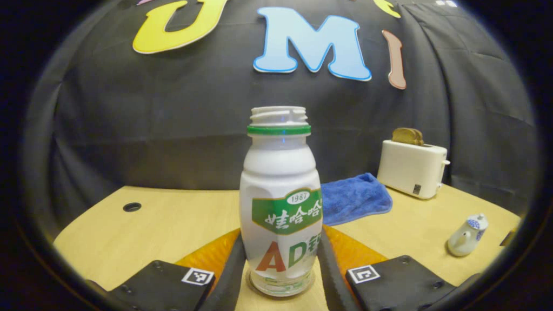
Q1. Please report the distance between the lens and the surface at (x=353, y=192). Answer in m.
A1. 0.331 m

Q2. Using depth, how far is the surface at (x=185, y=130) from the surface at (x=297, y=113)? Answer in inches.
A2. 13.5 in

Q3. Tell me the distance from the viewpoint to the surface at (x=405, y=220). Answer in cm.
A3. 26.1 cm

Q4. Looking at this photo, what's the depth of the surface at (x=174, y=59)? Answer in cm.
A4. 29.5 cm

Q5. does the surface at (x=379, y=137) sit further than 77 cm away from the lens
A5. no

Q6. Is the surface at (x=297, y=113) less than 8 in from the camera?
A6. yes

